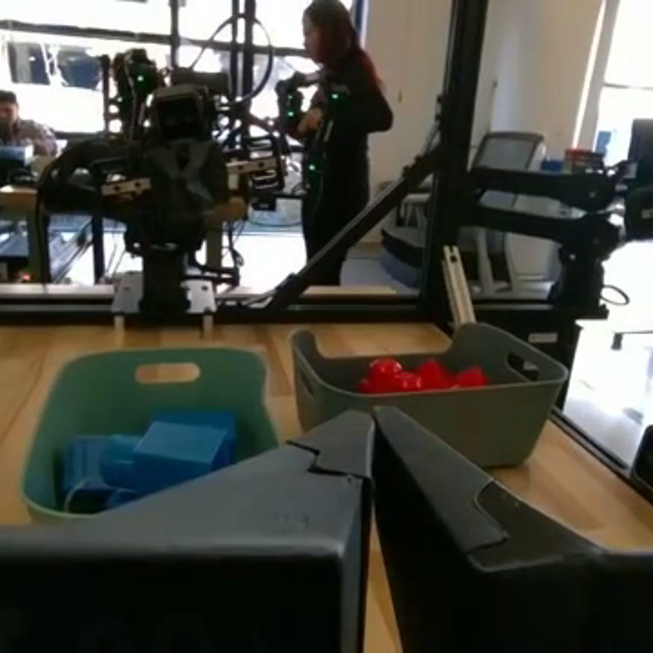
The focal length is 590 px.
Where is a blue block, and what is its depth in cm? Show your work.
Location: (176, 452)
Edges: (135, 458), (218, 458)
Apparent span = 218 - 135 = 83 px
Actual span ≈ 4.7 cm
Distance from the camera = focal length × actual span / apparent span = 590 × 4.7 / 83 = 33.4 cm
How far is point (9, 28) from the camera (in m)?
3.373
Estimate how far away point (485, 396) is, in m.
0.425
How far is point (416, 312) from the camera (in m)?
0.836
